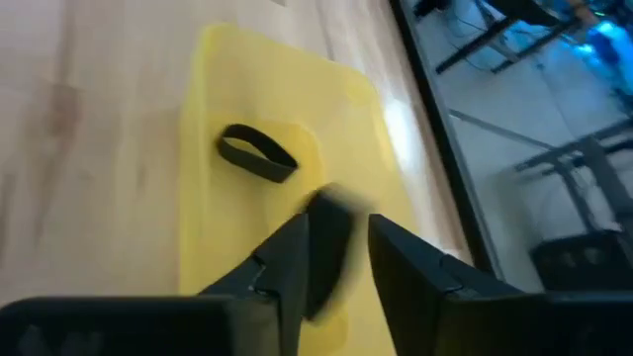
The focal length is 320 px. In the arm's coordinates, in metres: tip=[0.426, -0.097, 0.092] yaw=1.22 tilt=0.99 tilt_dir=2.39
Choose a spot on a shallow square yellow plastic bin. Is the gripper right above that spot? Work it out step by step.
Shallow square yellow plastic bin: at (264, 85)
Where the gripper would land: (240, 285)
Error right in the image ≈ -0.011 m (measured in the arm's xy plane; from this camera angle, the point appears right of the landing spot)
Error up in the image ≈ 0.121 m
Image right, in the arm's axes = (cos(yaw), sin(yaw)) = (cos(1.22), sin(1.22)) = (0.344, 0.939)
Image up, in the arm's axes = (-sin(yaw), cos(yaw)) = (-0.939, 0.344)
Move = error right × image right + error up × image up = -0.011 × (0.344, 0.939) + 0.121 × (-0.939, 0.344) = (-0.117, 0.031) m
Goal = tip + move = (0.426, -0.097) + (-0.117, 0.031) = (0.309, -0.066) m
Distance to move = √((-0.117)² + 0.031²) = 0.121 m
Lined up (within 0.02 m)? 0.121 ≥ 0.02, so no
